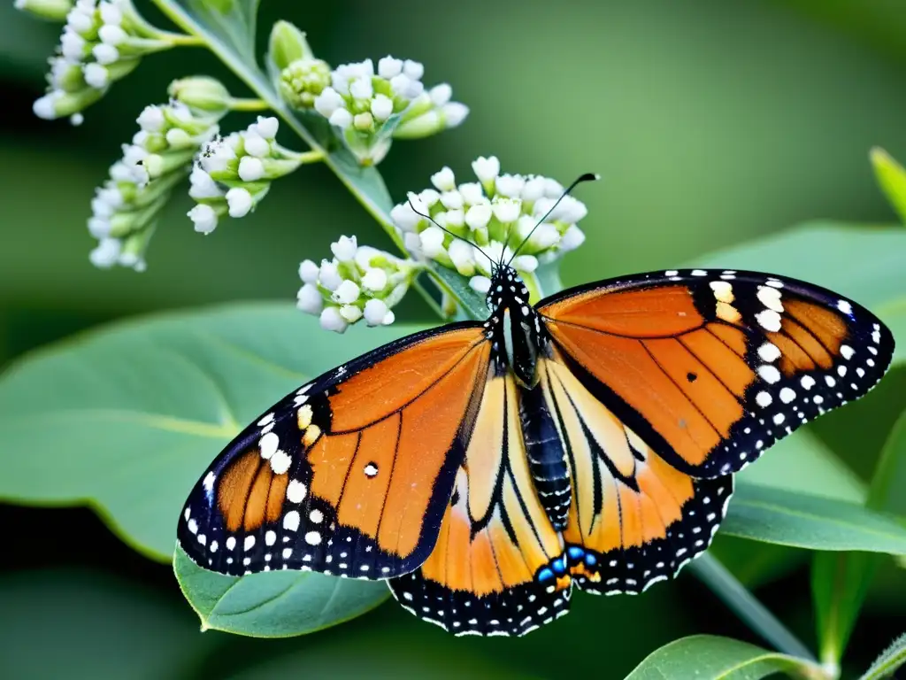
What's the camera's distance to the milkweed flower cluster at (x=490, y=221), in metres? Format: JSON -> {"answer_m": 0.193}
Not the pixel distance, the real one: how far is the milkweed flower cluster at (x=490, y=221) from point (x=698, y=412), in metres? Format: JSON -> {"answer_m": 0.037}
Could you check which is nearer to the camera, the monarch butterfly or point (x=62, y=527)? Format: JSON -> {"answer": "monarch butterfly"}
how far apart the monarch butterfly at (x=536, y=444) and point (x=62, y=527)
Give it in metres. Format: JSON -> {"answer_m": 0.095}
I need to know if point (x=423, y=476) is closer than 0.4 m to the camera. Format: JSON -> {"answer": true}
Where along the depth axis is point (x=698, y=412), counting from the camera, in metres? Format: JSON -> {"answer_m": 0.189}
In the actual world, point (x=423, y=476) is how far from point (x=461, y=564), in metres? Format: JSON -> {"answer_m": 0.016}
